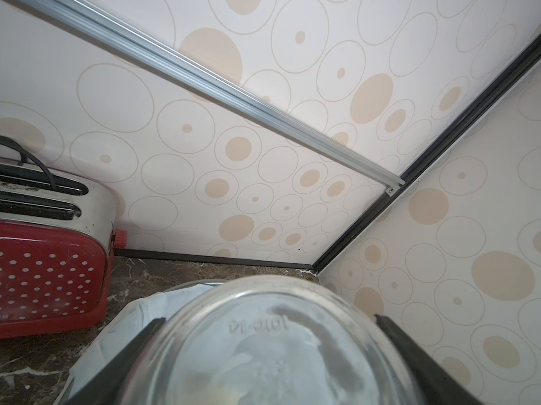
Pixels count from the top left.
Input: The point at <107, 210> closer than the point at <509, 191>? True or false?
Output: True
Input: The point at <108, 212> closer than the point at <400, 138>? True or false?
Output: True
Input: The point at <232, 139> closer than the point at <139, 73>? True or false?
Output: False
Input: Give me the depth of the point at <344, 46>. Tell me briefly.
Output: 422 millimetres or so.
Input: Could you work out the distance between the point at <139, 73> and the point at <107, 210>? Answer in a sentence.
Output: It's about 224 millimetres.
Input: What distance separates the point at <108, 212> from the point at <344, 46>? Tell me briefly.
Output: Close to 515 millimetres.
